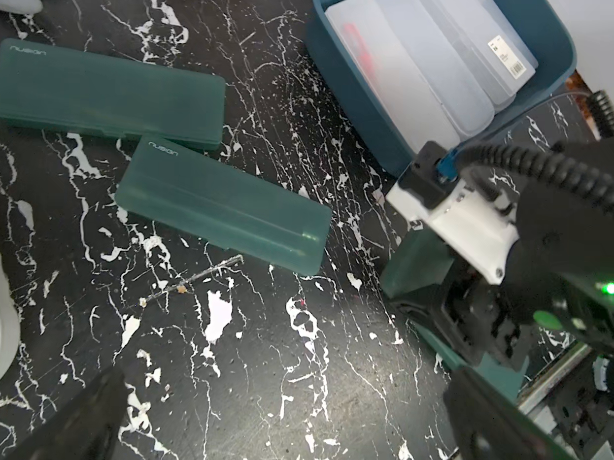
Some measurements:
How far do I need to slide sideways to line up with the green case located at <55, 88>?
left by 205 mm
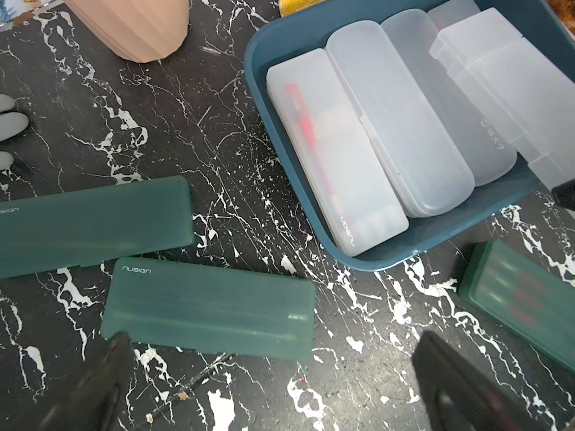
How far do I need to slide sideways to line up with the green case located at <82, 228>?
left by 188 mm
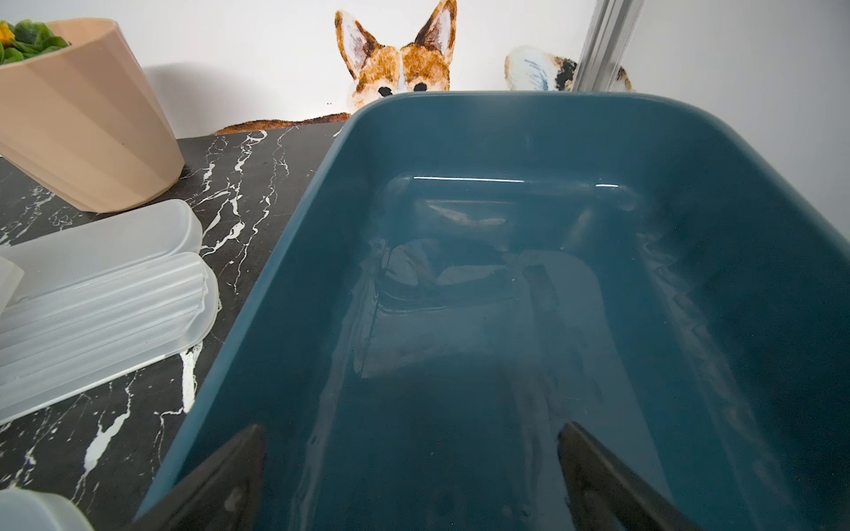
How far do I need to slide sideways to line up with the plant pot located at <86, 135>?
left by 265 mm
